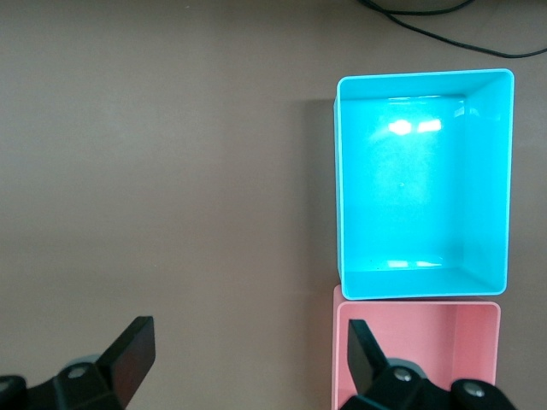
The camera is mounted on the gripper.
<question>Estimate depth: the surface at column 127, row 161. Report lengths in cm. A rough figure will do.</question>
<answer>Roughly 57 cm.</answer>
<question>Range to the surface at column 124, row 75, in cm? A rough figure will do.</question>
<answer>It's roughly 56 cm from the lens.</answer>
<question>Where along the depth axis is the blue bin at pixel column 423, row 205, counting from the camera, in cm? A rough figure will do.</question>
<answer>Maybe 57 cm.</answer>
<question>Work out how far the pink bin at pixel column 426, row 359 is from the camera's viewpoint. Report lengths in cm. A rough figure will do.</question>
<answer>Estimated at 59 cm.</answer>
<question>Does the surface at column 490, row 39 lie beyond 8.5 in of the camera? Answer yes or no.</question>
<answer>yes</answer>
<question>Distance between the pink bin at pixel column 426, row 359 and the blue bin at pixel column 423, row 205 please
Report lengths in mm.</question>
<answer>~281 mm</answer>
